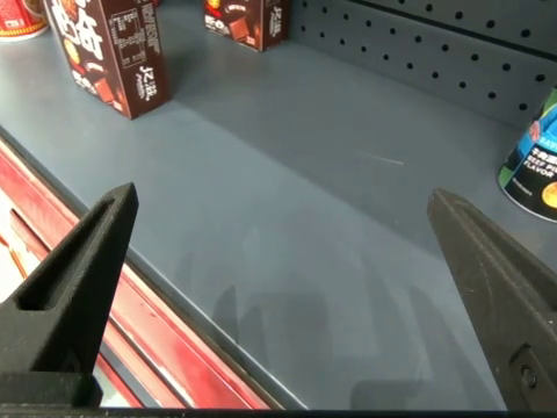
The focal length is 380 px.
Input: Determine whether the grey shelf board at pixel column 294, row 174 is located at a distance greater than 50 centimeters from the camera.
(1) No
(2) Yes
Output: 1
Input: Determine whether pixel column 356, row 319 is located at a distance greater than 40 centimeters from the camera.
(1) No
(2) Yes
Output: 1
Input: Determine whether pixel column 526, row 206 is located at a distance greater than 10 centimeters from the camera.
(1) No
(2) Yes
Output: 2
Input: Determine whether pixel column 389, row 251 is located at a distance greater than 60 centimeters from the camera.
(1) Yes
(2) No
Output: 2
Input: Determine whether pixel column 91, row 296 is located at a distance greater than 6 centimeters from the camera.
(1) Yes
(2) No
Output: 1
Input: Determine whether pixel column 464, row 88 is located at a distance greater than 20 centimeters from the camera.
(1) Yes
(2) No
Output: 1
